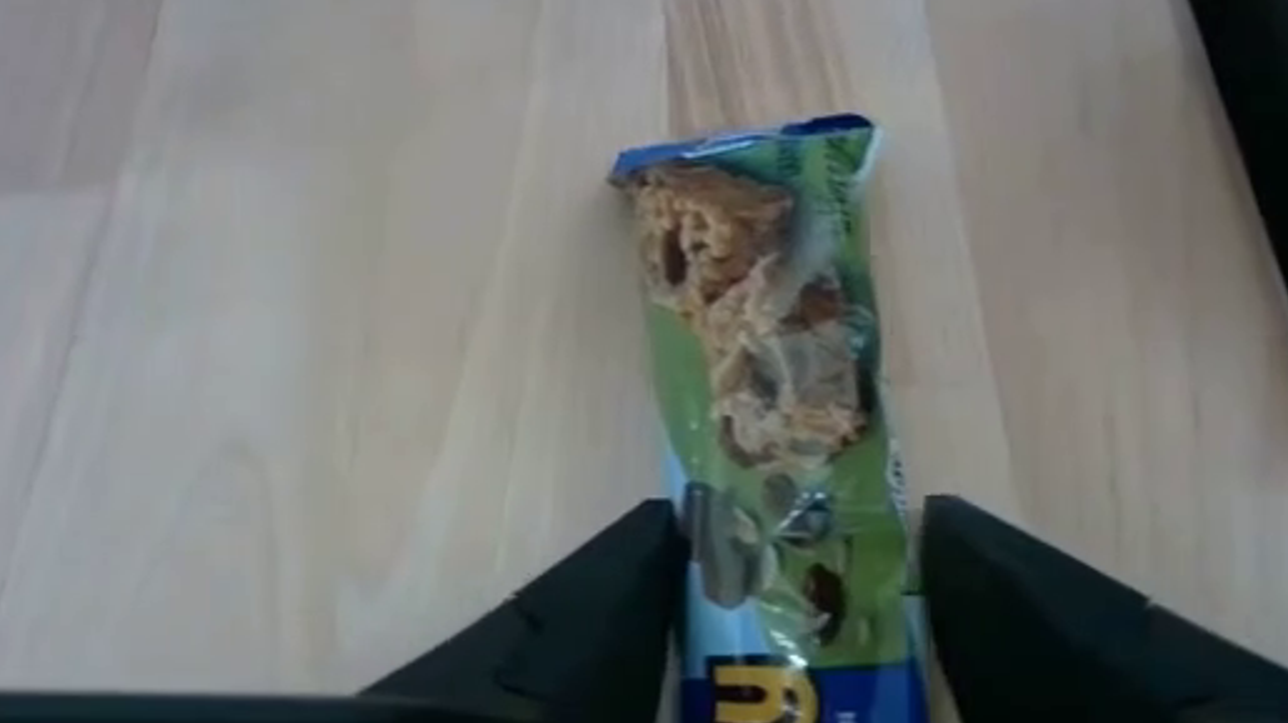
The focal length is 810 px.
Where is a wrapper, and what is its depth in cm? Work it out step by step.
Pixel: (804, 721)
Opposite edges: (672, 492), (899, 473)
Size in pixels = √((899 - 672)² + (492 - 473)²) = 228 px
Physical size ≈ 2.5 cm
Distance from the camera = focal length · physical size / size in pixels = 810 · 2.5 / 228 = 8.9 cm
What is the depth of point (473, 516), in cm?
10.5
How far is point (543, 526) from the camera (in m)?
0.105
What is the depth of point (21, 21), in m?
0.135
